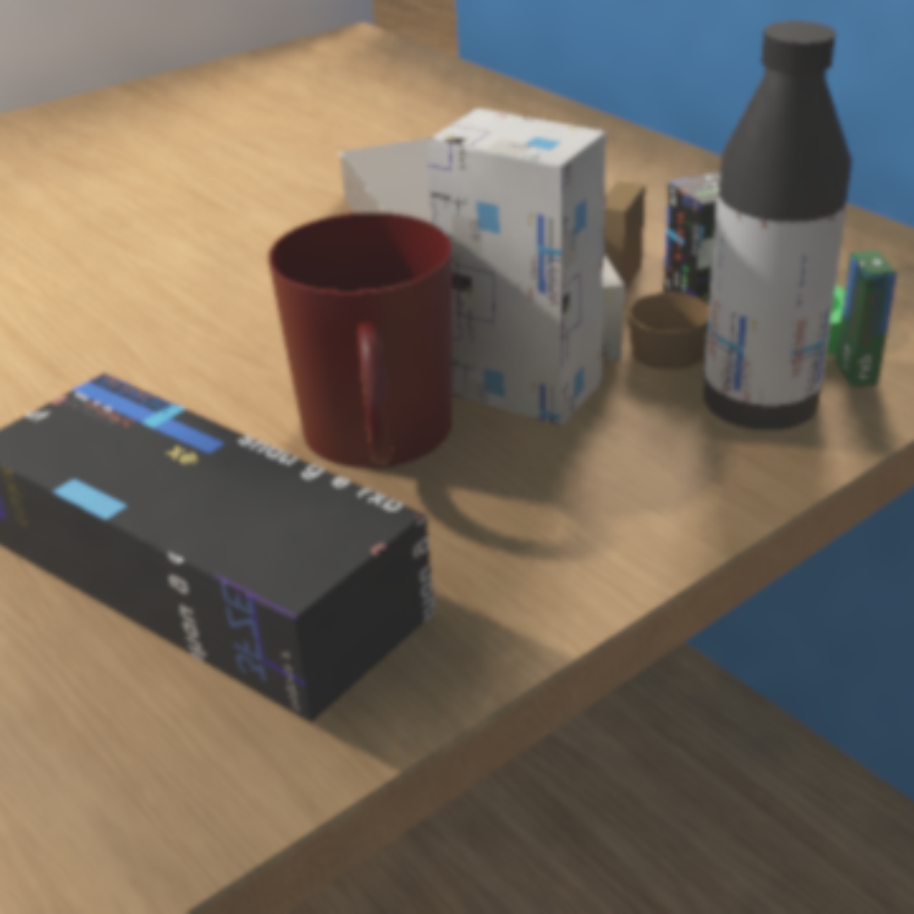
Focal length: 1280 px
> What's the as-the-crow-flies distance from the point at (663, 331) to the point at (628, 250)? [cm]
roughly 9.0 cm
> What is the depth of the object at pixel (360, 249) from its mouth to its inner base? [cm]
roughly 8.8 cm
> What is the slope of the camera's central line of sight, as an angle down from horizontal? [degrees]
roughly 35°
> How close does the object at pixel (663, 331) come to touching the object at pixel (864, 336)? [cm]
roughly 6.5 cm
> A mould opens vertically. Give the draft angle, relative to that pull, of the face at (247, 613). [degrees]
roughly 1°
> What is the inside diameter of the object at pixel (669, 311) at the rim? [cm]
roughly 4.1 cm
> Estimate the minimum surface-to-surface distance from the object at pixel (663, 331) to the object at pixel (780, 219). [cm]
roughly 1.4 cm
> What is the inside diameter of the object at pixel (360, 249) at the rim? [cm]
roughly 7.9 cm
